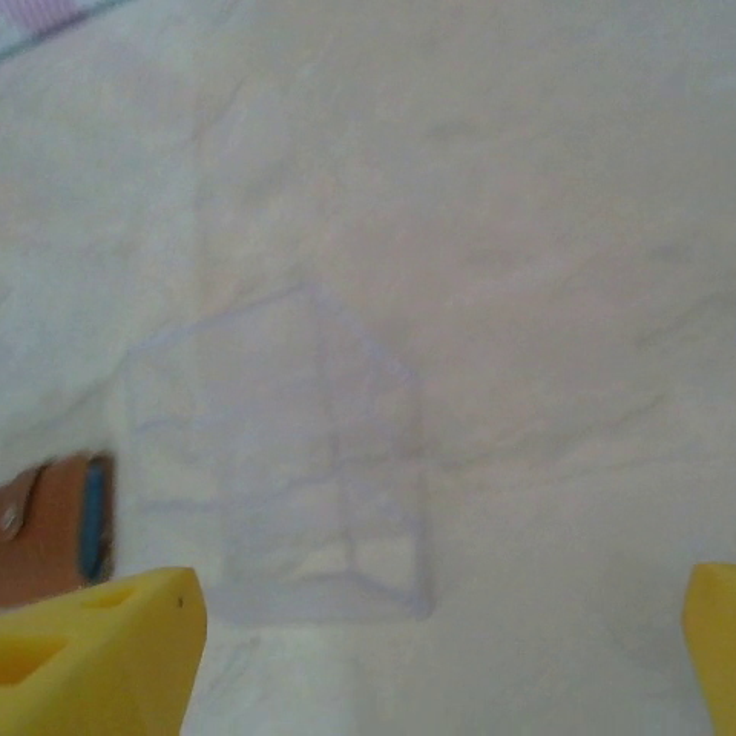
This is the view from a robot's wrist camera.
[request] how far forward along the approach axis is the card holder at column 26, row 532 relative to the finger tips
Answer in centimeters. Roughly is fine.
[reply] 18
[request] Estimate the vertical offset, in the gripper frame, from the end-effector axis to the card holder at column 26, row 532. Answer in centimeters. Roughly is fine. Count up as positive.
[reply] -15
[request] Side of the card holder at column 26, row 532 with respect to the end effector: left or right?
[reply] left
